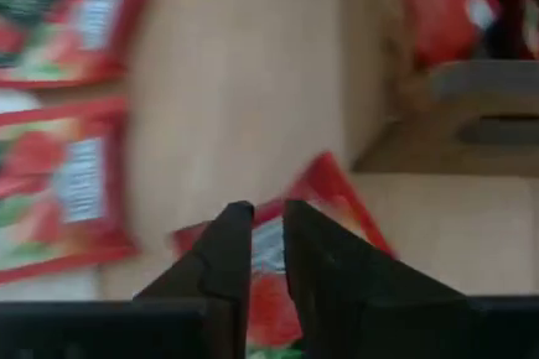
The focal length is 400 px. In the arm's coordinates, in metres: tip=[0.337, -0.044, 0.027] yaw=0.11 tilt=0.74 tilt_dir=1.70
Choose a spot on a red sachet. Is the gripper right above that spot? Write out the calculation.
Red sachet: at (327, 192)
Going straight down, the gripper lands at: (257, 225)
Offset right in the picture ≈ 0.023 m
Offset up in the picture ≈ 0.011 m
Picture right, in the arm's axes = (cos(yaw), sin(yaw)) = (cos(0.11), sin(0.11)) = (0.994, 0.110)
Picture up, in the arm's axes = (-sin(yaw), cos(yaw)) = (-0.110, 0.994)
Move = offset right × picture right + offset up × picture up = 0.023 × (0.994, 0.110) + 0.011 × (-0.110, 0.994) = (0.022, 0.013) m
Target = tip + move = (0.337, -0.044) + (0.022, 0.013) = (0.359, -0.031) m
Distance to move = √(0.022² + 0.013²) = 0.026 m
Lined up (within 0.02 m)? 0.026 ≥ 0.02, so no
